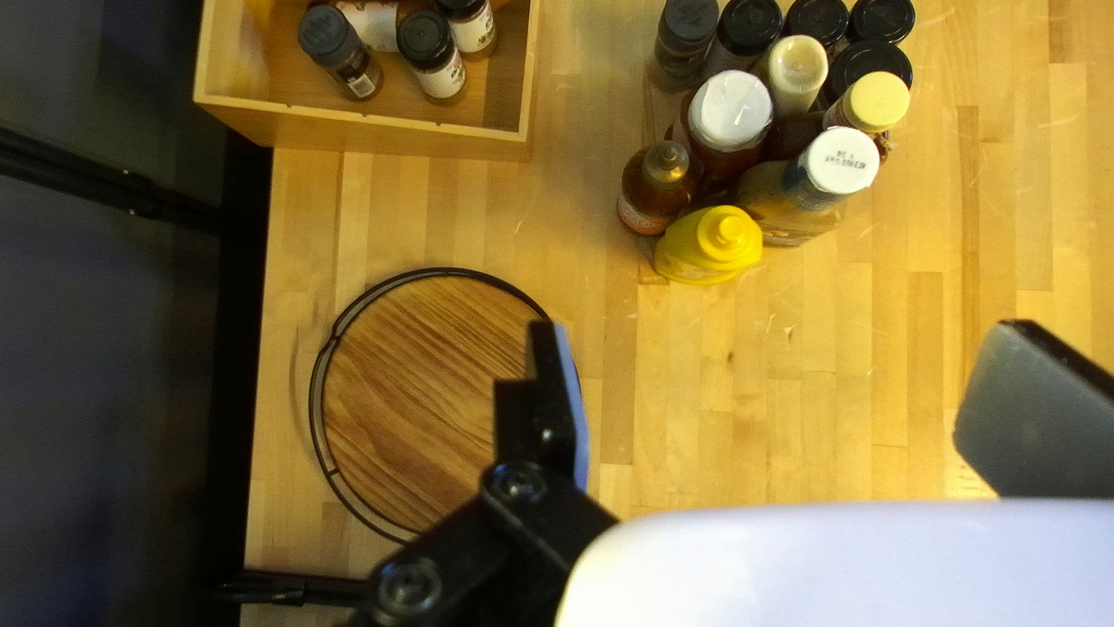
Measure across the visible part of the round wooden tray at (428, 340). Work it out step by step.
True span ≈ 24.1 cm
Opposite edges: (359, 517), (462, 269)
Span in pixels = √((462 − 359)² + (517 − 269)²) = 269 px
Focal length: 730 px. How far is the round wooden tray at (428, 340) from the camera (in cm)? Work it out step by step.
Depth = focal length × true span ÷ span in pixels = 730 × 24.1 ÷ 269 = 65.4 cm
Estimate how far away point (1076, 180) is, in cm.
61.1
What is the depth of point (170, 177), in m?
0.83
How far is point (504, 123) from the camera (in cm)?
67.8
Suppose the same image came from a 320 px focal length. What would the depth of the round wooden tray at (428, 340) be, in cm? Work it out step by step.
Depth = focal length × true span ÷ span in pixels = 320 × 24.1 ÷ 269 = 28.7 cm
